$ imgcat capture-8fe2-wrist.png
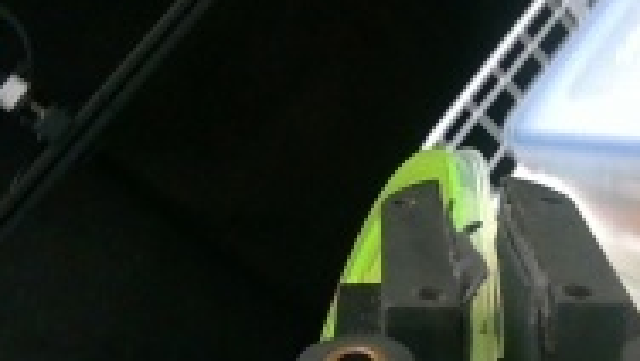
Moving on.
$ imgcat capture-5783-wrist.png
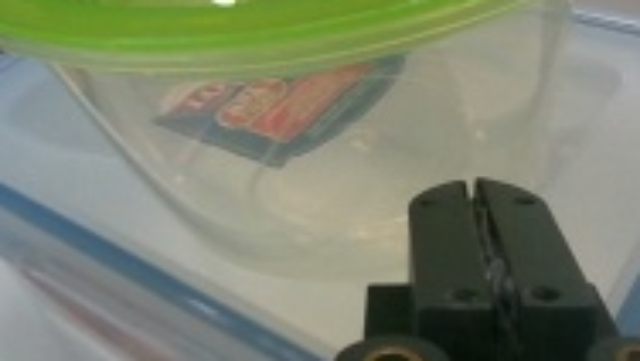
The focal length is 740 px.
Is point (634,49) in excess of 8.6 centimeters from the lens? Yes.
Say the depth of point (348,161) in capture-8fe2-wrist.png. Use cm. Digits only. 131.0
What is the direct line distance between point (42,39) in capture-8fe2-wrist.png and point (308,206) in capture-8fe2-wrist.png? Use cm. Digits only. 48.4
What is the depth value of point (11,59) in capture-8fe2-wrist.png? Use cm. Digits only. 111.2
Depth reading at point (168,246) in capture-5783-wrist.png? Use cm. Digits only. 15.1
